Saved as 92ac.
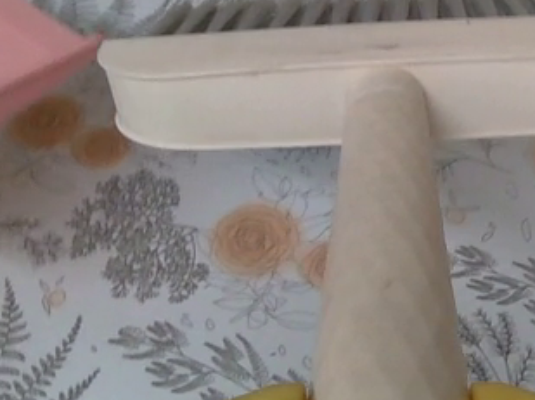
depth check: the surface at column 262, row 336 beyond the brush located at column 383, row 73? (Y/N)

Y

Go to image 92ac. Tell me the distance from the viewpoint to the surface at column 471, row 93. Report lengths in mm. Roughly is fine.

Estimated at 164 mm.

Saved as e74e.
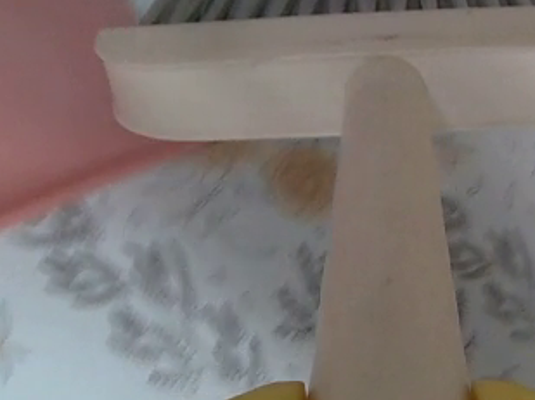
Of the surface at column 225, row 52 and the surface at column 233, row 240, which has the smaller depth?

It's the surface at column 225, row 52.

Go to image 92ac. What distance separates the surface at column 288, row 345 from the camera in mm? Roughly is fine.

Roughly 297 mm from the viewpoint.

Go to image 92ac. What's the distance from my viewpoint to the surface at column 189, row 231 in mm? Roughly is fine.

I'd say 340 mm.

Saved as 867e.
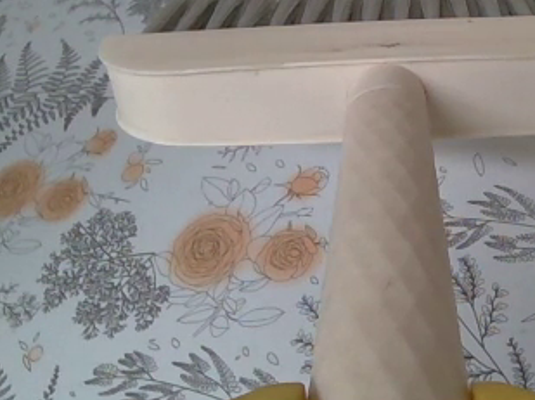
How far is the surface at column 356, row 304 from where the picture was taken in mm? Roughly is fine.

The camera is 98 mm from the surface at column 356, row 304.

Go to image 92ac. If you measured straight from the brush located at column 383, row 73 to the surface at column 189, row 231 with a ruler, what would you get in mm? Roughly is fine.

Somewhere around 193 mm.

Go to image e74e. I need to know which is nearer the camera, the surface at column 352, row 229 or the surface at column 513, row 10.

the surface at column 352, row 229

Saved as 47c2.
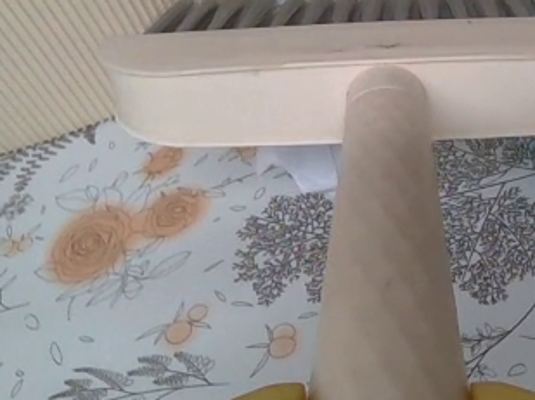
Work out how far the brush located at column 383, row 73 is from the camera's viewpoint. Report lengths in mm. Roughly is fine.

I'd say 162 mm.

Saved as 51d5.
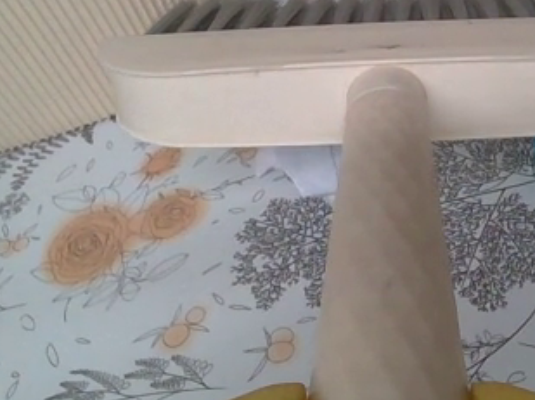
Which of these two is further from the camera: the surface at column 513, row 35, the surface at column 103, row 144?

The surface at column 103, row 144 sits farther back.

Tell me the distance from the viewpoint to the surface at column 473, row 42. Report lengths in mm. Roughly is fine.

I'd estimate 165 mm.

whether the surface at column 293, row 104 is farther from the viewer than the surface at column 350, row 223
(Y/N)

Y

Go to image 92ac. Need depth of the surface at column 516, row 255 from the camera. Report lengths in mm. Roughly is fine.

The surface at column 516, row 255 sits about 307 mm away.

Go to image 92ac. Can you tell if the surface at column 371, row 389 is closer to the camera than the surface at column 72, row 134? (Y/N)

Y

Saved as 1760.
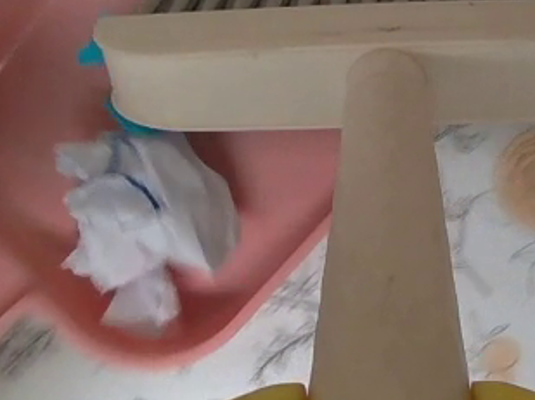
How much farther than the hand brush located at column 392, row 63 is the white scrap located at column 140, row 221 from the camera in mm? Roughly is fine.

The white scrap located at column 140, row 221 is 77 mm farther back.

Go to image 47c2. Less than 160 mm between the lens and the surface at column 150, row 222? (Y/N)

N

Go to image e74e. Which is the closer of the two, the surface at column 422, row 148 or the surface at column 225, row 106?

The surface at column 422, row 148, by the look of it.

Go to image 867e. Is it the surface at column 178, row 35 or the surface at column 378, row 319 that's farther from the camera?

I think the surface at column 178, row 35.

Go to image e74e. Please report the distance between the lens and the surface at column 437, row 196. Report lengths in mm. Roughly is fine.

The camera is 125 mm from the surface at column 437, row 196.

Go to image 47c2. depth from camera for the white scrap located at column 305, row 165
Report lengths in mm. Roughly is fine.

314 mm, roughly.

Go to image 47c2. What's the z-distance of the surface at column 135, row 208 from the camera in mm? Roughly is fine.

353 mm or so.

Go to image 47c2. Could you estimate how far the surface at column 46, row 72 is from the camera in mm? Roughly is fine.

About 372 mm from the camera.

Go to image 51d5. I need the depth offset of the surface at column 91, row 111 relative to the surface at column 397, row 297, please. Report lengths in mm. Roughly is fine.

Looks like 300 mm.

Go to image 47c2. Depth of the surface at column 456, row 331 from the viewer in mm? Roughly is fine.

Its depth is about 96 mm.

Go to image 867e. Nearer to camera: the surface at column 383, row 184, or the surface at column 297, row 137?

The surface at column 383, row 184, I think.

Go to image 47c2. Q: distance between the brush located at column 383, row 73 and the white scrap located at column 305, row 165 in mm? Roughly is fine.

Around 153 mm, point to point.

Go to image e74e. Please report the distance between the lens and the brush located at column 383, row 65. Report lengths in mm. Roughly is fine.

The brush located at column 383, row 65 sits about 161 mm away.

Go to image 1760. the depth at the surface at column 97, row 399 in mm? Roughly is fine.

About 257 mm from the camera.

